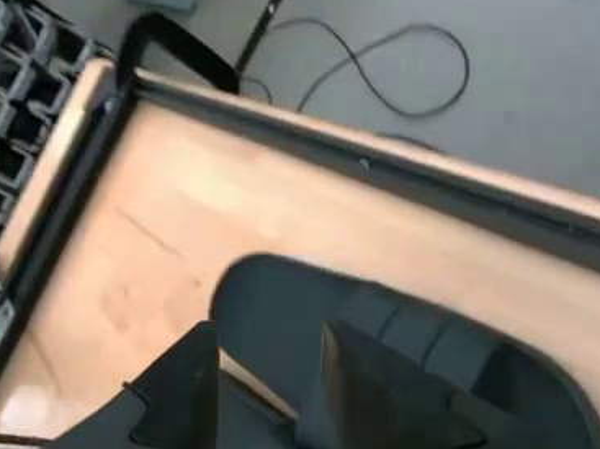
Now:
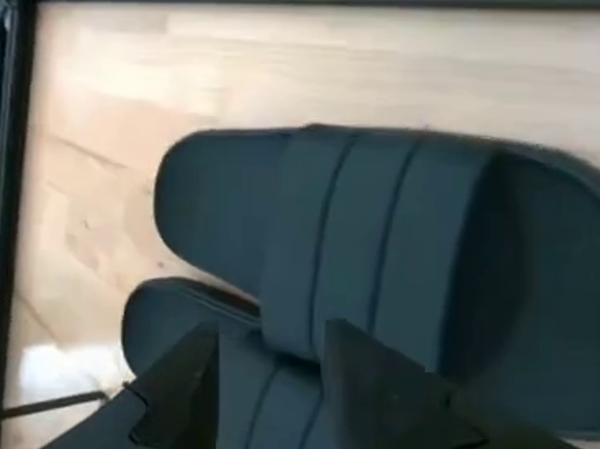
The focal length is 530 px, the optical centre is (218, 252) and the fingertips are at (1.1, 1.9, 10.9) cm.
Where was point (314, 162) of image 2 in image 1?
[371, 312]
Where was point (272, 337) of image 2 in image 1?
[299, 437]
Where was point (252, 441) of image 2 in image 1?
out of view
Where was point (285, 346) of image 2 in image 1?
[311, 443]
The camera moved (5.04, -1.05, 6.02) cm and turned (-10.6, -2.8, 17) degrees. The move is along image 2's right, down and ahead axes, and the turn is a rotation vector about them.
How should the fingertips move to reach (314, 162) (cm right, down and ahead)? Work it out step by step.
In image 1: (371, 312)
Lens distortion: small
Without the rotation = (371, 312) rotated by (10.6, 2.8, -17) degrees = (396, 163)
Disparity in x = 396 - 314 = 82 px
Pixels from centre = 396 - 218 = 178 px
Depth = (focal length * move right - pixels from centre * move ahead) / disparity = (530 * 5.04 - 178 * 6.02) / 82 = (2671.2 - 1071.56) / 82 = 1599.64 / 82 = 19.5 cm
Right of the camera = (x - centre x) * depth / focal length = (314 - 218) * 19.5 / 530 = 3.5 cm
Down from the camera = (y - centre y) * depth / focal length = (162 - 252) * 19.5 / 530 = -3.3 cm
From the fingertips = (right, down, depth) - fingertips = (3.5, -3.3, 19.5) - (1.1, 1.9, 10.9) = (2.4, -5.2, 8.6) cm
Between the fingers? no
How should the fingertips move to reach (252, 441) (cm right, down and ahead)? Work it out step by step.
In image 1: out of view, so can't triangulate
Estimated depth: about 21.9 cm
Right of the camera = (x - centre x) * depth / focal length = (252 - 218) * 21.9 / 530 = 1.4 cm
Down from the camera = (y - centre y) * depth / focal length = (441 - 252) * 21.9 / 530 = 7.8 cm
From the fingertips = (right, down, depth) - fingertips = (1.4, 7.8, 21.9) - (1.1, 1.9, 10.9) = (0.3, 5.9, 11.0) cm
Between the fingers? no
